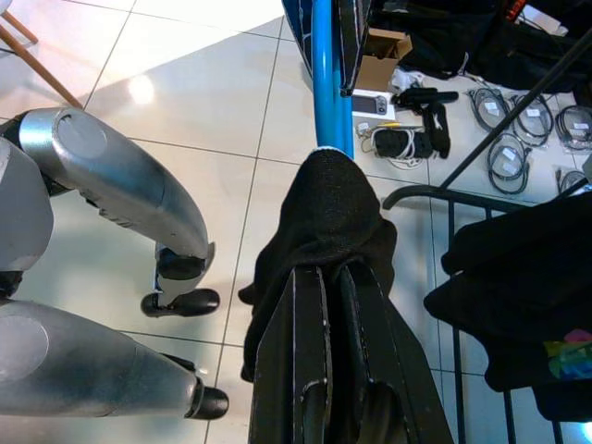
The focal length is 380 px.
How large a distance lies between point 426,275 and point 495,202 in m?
0.27

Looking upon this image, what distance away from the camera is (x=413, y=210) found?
1114mm

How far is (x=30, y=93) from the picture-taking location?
1207 mm

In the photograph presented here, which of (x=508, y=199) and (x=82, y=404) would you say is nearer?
(x=82, y=404)

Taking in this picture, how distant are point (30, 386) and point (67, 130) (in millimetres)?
233

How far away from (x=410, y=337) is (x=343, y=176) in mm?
49

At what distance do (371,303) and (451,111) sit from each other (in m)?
1.39

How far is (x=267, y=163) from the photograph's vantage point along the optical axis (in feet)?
3.74

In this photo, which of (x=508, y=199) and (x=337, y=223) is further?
(x=508, y=199)

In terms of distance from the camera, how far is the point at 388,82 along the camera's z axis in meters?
1.22

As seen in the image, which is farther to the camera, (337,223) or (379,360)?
(337,223)

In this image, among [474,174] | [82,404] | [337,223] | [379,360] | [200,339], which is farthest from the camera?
[474,174]

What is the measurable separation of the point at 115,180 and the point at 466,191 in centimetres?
106.0

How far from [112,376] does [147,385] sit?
66 mm

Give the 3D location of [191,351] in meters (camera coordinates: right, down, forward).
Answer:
(-0.244, 0.326, 0.891)

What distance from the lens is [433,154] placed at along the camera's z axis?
1.21 m

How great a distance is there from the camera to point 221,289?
37.81 inches

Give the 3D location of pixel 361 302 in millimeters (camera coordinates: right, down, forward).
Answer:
(14, 18, 78)

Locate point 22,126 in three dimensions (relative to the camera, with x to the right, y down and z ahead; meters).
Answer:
(-0.261, -0.086, 0.359)

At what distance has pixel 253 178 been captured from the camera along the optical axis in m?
1.12

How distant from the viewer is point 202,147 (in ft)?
3.71

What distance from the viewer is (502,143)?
124.7 centimetres

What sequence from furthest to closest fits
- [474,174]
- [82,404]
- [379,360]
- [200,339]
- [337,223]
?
1. [474,174]
2. [200,339]
3. [82,404]
4. [337,223]
5. [379,360]
